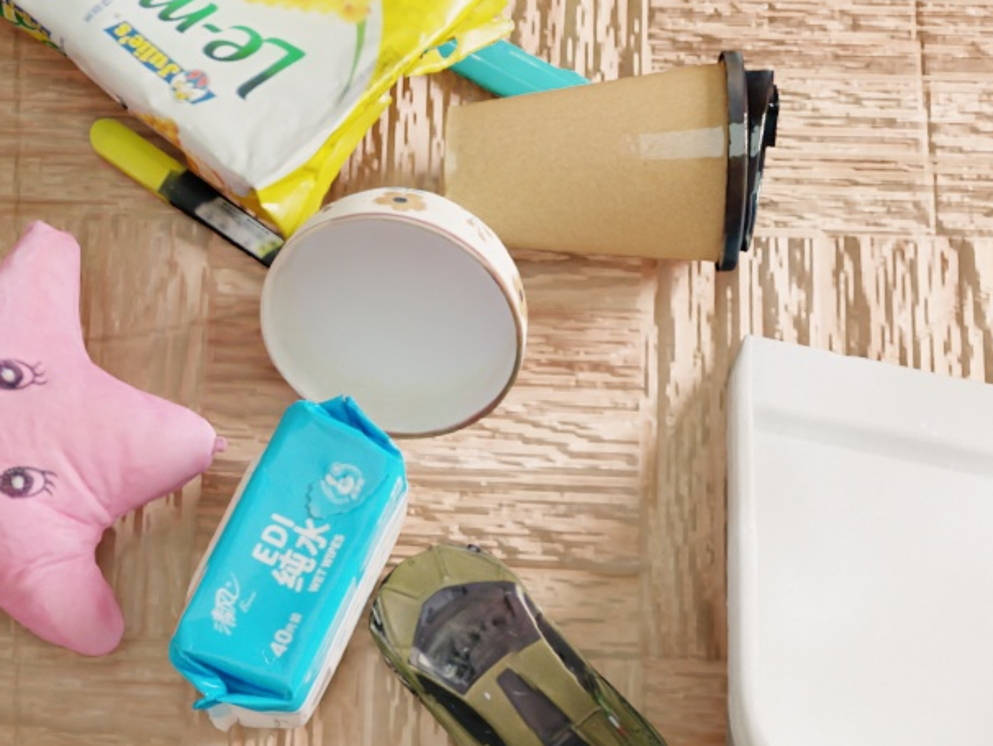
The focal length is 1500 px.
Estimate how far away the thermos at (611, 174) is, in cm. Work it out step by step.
Edges: (446, 129), (764, 163)
True size across the line of sight: about 14.1 cm
Size in pixels = sqrt((764 - 446)^2 + (163 - 129)^2) = 320 px
Distance from the camera = focal length * true size / size in pixels = 1500 * 14.1 / 320 = 66.1 cm
